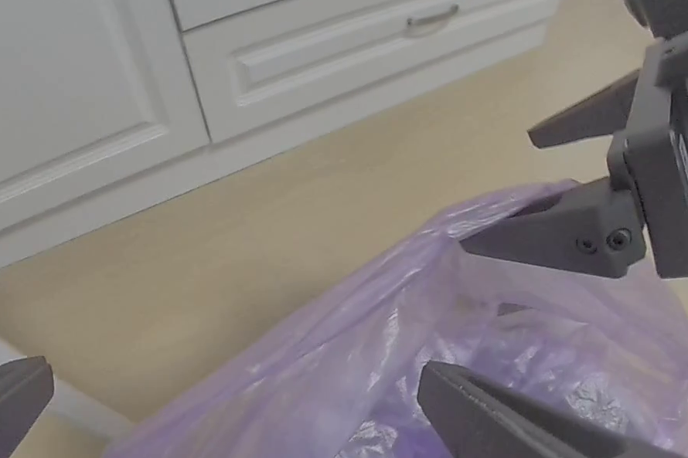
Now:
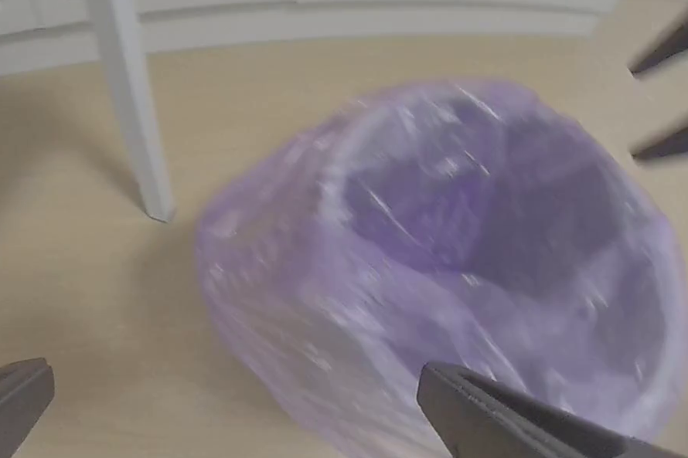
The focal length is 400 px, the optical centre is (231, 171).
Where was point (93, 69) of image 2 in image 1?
[29, 267]
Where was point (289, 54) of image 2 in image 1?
[225, 196]
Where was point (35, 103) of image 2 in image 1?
out of view
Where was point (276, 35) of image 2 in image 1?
[206, 178]
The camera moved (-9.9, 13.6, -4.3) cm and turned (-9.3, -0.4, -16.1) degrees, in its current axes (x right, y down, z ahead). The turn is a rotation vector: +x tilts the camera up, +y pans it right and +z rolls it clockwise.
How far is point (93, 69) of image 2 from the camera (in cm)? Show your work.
Same point in image 1: (29, 267)
Lens distortion: too large to triangulate
Estimated depth ≈ 64.1 cm
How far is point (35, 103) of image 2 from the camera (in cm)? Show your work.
Same point in image 1: out of view, so can't triangulate
Estimated depth ≈ 59.6 cm
